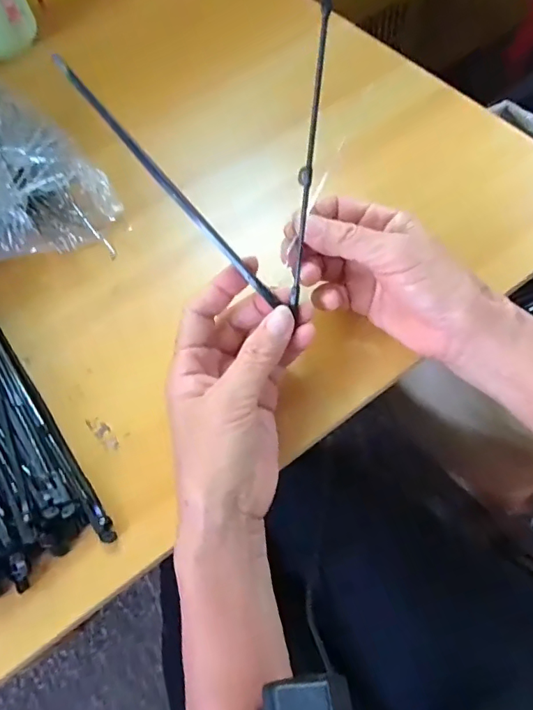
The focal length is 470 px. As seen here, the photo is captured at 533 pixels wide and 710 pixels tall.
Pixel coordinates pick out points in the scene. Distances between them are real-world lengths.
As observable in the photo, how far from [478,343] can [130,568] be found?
235 mm

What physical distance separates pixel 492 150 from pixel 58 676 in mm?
868

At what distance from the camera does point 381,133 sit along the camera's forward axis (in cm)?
47.5

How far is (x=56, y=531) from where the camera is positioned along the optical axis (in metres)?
0.272

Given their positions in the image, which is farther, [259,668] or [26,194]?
[26,194]

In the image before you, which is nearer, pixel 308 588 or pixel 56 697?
pixel 308 588

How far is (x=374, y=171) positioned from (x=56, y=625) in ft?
1.566

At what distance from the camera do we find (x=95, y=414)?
1.024 ft

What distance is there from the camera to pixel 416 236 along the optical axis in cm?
27.2

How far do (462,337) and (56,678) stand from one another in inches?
30.36

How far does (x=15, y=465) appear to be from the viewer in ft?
0.923

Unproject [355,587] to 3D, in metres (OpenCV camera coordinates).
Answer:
(0.074, 0.193, 0.393)

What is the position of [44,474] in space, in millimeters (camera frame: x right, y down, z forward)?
(-132, 71, 283)

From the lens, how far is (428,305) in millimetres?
265

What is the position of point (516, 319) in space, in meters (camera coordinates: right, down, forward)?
(0.135, -0.019, 0.256)

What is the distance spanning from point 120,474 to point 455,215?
38.9 centimetres

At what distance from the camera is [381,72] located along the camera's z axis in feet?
1.462

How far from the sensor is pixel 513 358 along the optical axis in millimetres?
258

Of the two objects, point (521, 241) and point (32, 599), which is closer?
point (32, 599)

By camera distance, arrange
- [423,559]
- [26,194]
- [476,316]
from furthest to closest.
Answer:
[423,559], [26,194], [476,316]

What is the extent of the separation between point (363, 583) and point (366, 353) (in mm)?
208

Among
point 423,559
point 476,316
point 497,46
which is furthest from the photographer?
point 497,46

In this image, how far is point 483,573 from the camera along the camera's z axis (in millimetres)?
381
